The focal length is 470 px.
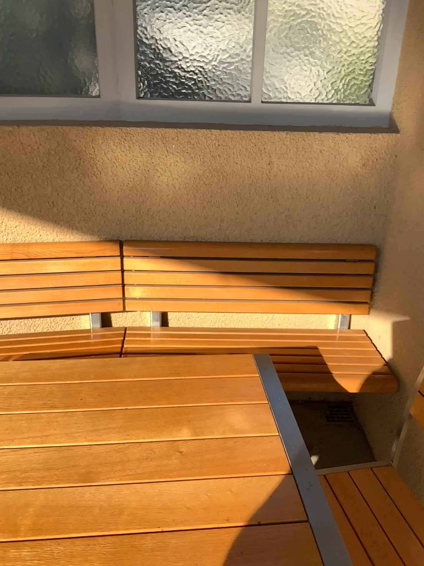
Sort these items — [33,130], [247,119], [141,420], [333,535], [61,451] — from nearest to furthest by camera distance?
[333,535] < [61,451] < [141,420] < [33,130] < [247,119]

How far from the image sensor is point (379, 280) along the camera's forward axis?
2.03 meters

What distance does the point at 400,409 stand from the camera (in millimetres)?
1752

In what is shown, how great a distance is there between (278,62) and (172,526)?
1727mm

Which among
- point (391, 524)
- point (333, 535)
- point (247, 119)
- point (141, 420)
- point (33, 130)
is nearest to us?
point (333, 535)

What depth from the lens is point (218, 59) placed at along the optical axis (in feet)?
6.25

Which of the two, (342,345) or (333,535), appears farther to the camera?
(342,345)

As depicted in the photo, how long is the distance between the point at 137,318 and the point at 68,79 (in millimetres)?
1020

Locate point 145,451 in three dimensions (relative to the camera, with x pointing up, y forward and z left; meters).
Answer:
(-0.36, 1.01, 0.14)

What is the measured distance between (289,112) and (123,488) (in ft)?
5.20

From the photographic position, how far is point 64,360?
1.33 meters

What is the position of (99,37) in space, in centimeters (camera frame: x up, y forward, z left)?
(93, 181, 44)

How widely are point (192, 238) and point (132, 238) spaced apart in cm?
25

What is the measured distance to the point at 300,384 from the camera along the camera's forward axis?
1748mm

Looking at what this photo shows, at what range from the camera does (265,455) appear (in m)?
1.01

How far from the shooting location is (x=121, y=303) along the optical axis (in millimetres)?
2020

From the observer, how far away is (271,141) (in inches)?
72.8

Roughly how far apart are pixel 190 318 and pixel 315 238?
0.65m

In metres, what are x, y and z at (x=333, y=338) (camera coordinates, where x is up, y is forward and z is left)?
(-0.25, 2.05, -0.52)

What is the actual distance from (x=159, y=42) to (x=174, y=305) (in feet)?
3.50

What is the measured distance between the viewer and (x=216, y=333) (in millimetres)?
2031

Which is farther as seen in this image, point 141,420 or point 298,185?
point 298,185

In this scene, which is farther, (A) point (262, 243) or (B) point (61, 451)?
(A) point (262, 243)
